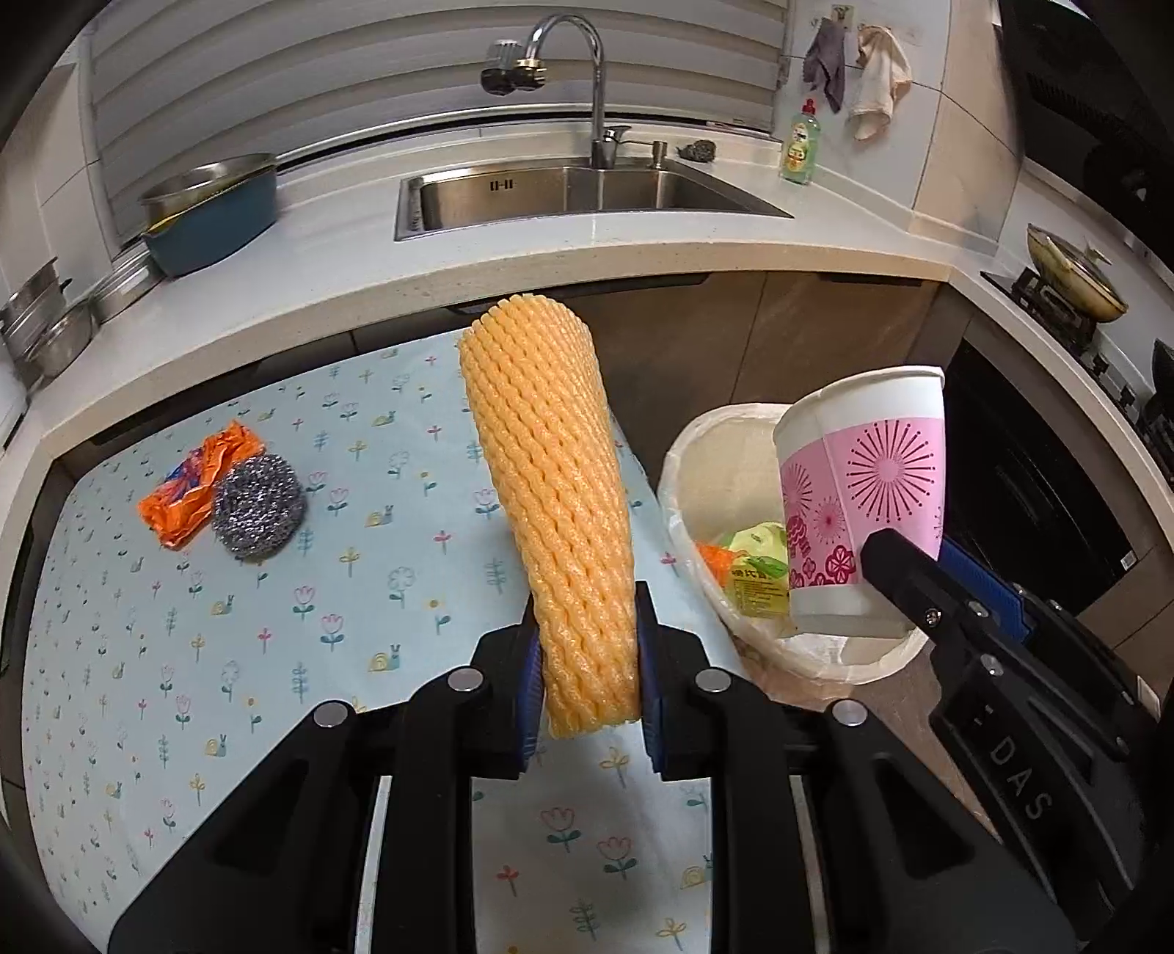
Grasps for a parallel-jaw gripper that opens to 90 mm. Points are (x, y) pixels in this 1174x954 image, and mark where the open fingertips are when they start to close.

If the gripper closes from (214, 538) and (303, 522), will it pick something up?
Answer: Yes

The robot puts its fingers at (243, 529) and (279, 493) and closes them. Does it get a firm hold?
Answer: No

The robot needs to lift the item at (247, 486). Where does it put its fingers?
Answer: [[219, 554], [305, 470]]

